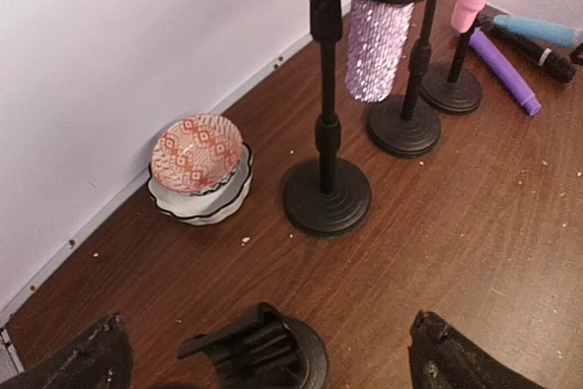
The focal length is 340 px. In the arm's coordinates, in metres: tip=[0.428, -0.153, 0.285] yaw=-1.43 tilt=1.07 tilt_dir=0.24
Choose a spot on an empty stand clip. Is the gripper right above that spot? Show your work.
Empty stand clip: pixel (254, 344)
Spot straight below the gripper: (293, 352)
Error right in the picture ≈ -0.018 m
Error up in the picture ≈ 0.004 m
Picture right, in the arm's axes = (cos(yaw), sin(yaw)) = (cos(-1.43), sin(-1.43)) = (0.140, -0.990)
Picture up, in the arm's axes = (-sin(yaw), cos(yaw)) = (0.990, 0.140)
Move = error right × picture right + error up × picture up = -0.018 × (0.140, -0.990) + 0.004 × (0.990, 0.140) = (0.001, 0.018) m
New position = tip + move = (0.428, -0.153) + (0.001, 0.018) = (0.429, -0.135) m
Distance to move = √(0.001² + 0.018²) = 0.018 m
Lined up (within 0.02 m)? 0.018 < 0.02, so yes
